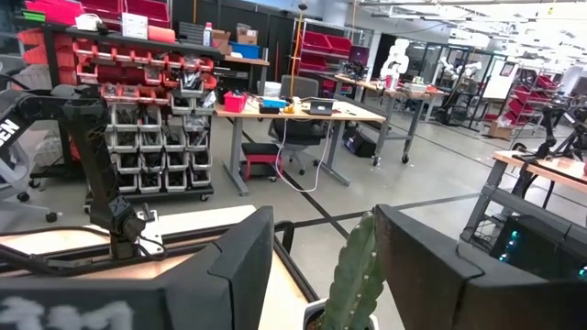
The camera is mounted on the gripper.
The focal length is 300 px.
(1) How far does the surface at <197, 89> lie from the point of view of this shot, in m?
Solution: Maybe 2.13 m.
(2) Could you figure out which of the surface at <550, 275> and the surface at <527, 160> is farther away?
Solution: The surface at <527, 160> is the farther one.
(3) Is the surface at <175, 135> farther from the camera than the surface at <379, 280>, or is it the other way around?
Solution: The surface at <175, 135> is the farther one.
